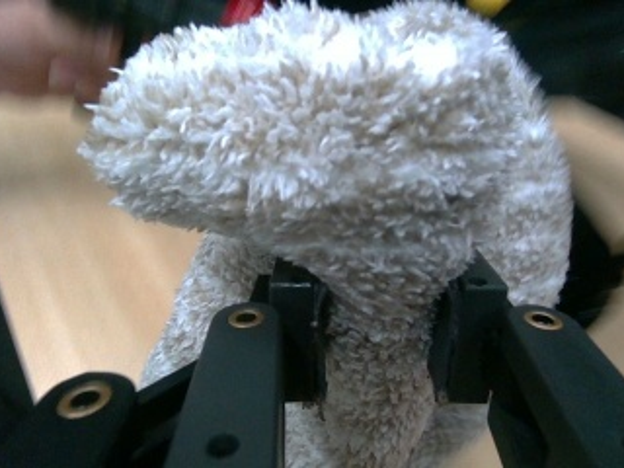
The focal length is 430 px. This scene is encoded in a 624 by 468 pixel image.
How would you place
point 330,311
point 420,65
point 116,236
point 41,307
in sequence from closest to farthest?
1. point 420,65
2. point 330,311
3. point 41,307
4. point 116,236

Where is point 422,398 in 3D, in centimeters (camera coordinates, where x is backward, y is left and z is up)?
(-9.5, -2.5, -3.7)

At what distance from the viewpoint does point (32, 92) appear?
0.945 feet

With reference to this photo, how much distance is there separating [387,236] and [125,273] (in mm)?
256

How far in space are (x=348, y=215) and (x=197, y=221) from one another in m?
0.027

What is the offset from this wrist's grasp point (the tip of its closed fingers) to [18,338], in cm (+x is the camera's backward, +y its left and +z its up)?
(-13.8, 18.3, -5.4)

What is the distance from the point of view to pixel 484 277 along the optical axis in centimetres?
7.9

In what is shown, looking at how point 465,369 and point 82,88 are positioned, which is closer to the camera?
point 465,369

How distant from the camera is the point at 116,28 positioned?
9.64 inches

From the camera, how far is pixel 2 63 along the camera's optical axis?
0.892ft

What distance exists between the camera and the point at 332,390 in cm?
9.3

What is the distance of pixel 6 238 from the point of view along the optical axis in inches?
11.96

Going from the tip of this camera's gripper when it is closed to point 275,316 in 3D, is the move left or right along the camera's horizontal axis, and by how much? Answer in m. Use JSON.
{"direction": "left", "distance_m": 0.019}

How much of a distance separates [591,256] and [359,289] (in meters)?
0.326

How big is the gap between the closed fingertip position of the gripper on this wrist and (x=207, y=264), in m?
0.041

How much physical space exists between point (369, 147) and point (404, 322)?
0.123ft

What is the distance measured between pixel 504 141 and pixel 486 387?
4.6 centimetres

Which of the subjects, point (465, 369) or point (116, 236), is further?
point (116, 236)

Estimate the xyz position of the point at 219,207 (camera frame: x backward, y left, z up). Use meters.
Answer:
(-0.073, 0.016, 0.004)

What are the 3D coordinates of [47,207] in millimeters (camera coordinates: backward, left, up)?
(-328, 201, 20)

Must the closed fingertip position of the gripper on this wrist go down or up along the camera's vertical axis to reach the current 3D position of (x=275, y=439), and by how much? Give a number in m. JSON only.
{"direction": "down", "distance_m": 0.017}

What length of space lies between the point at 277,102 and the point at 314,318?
0.039 m

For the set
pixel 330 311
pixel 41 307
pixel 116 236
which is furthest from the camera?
pixel 116 236

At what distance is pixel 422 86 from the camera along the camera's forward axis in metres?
0.065

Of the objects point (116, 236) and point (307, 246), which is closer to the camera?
point (307, 246)

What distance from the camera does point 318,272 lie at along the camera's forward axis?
8.0 cm

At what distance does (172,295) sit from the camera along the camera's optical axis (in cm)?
27.9
